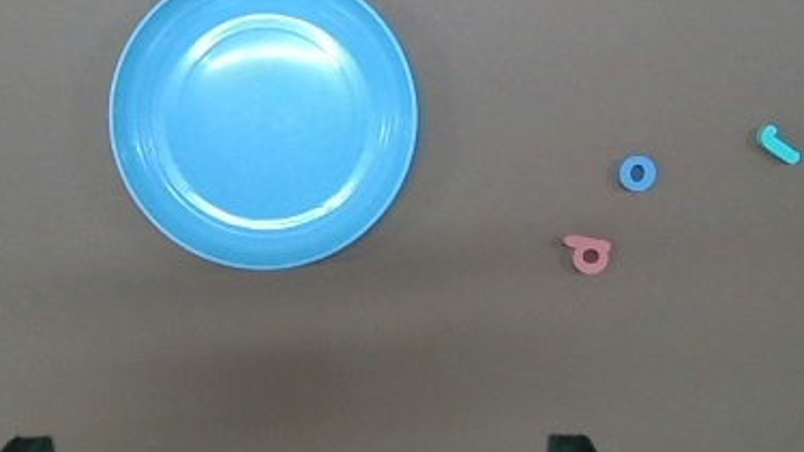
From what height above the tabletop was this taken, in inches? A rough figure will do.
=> 22 inches
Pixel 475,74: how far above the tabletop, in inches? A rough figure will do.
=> 0 inches
